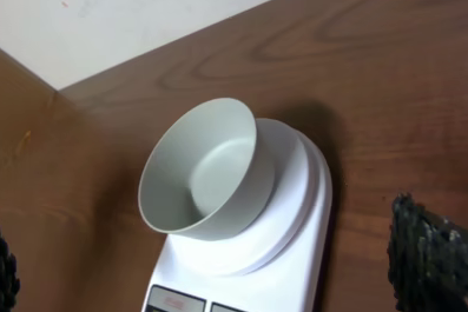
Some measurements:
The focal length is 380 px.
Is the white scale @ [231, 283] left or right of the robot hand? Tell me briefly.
Right.

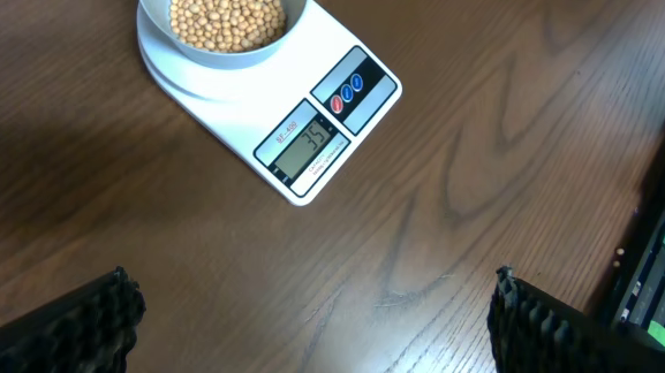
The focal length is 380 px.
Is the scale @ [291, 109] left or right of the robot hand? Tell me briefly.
Left.

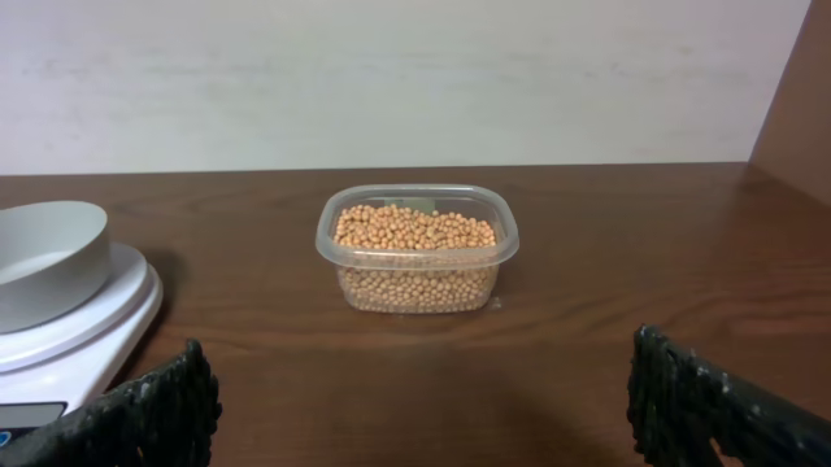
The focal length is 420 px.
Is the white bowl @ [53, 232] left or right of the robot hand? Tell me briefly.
Left.

